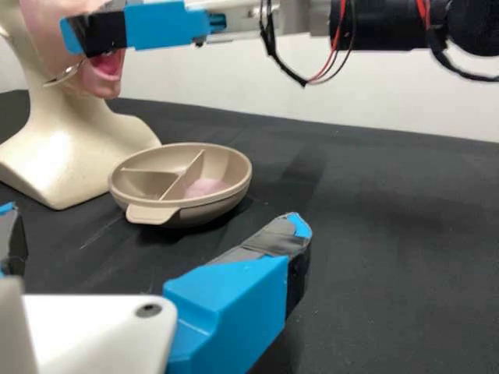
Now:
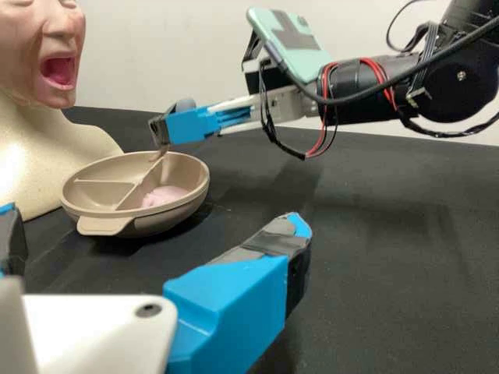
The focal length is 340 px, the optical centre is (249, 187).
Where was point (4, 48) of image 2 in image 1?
[57, 38]
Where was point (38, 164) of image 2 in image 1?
[83, 152]
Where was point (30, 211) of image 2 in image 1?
[75, 197]
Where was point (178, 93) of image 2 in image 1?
[214, 86]
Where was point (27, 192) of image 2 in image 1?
[72, 179]
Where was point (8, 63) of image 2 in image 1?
[60, 52]
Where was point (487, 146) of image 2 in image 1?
out of view
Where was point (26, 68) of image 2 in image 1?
[77, 58]
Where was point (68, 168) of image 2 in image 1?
[110, 157]
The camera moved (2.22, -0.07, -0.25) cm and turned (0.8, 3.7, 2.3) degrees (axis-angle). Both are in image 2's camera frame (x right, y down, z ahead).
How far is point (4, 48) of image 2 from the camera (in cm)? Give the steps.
Match in image 1: (57, 38)
Lens distortion: small
Corrected for the turn = (57, 38) rotated by (-0.8, -3.7, -2.3) degrees = (22, 46)
Disparity in x = 22 - 4 = 18 px
Pixels from centre = 22 - 249 = -227 px
Depth = (focal length * move right - pixels from centre * move ahead) / disparity = (340 * 2.22 - (-227) * (-0.25)) / 18 = (754.8 - 56.75) / 18 = 698.05 / 18 = 38.8 cm
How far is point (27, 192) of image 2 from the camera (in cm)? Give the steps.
Match in image 1: (72, 179)
Lens distortion: small
Corrected for the turn = (72, 179) rotated by (-0.8, -3.7, -2.3) degrees = (43, 191)
Disparity in x = 43 - 27 = 16 px
Pixels from centre = 43 - 249 = -206 px
Depth = (focal length * move right - pixels from centre * move ahead) / disparity = (340 * 2.22 - (-206) * (-0.25)) / 16 = (754.8 - 51.5) / 16 = 703.3 / 16 = 44.0 cm
